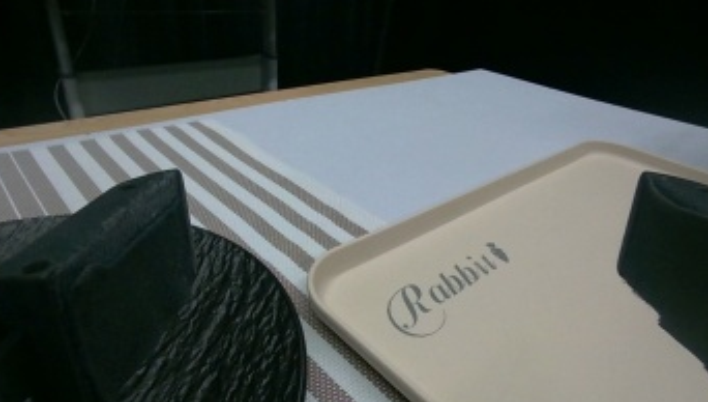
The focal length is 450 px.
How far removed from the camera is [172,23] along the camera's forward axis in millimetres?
1411

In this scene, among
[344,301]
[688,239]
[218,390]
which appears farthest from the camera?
[344,301]

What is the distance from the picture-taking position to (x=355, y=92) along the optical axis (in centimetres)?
58.0

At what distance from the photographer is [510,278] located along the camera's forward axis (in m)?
0.25

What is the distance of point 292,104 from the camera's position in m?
0.51

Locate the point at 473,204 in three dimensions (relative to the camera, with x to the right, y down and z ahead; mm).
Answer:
(85, 2, 318)

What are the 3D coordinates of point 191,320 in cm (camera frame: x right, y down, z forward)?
(-6.9, 5.0, 19.2)

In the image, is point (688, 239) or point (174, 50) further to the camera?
point (174, 50)

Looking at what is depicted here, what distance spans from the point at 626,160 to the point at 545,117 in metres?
0.15

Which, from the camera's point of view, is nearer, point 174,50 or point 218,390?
point 218,390

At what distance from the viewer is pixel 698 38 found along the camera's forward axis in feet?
1.93

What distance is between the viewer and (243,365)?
0.559ft

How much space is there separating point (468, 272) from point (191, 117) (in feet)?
1.04

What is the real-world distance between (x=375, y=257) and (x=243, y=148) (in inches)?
7.42

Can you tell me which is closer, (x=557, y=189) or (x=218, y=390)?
(x=218, y=390)

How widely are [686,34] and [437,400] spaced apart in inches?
26.70

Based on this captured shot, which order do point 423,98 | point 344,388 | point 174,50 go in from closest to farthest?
point 344,388
point 423,98
point 174,50

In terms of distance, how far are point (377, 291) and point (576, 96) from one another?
0.58 meters

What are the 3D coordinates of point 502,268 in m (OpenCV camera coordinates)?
(0.087, 0.040, 0.261)

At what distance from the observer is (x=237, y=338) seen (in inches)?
7.15

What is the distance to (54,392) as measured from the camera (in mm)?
63

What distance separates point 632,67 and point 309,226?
0.62 metres

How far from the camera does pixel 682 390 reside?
7.52 inches
